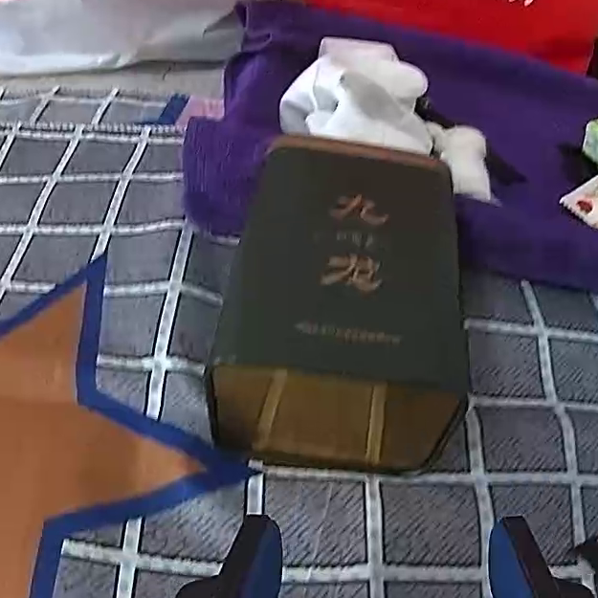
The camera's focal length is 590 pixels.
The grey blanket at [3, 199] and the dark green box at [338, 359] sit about nine inches from each other.
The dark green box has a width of three inches.
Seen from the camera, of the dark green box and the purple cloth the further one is the purple cloth.
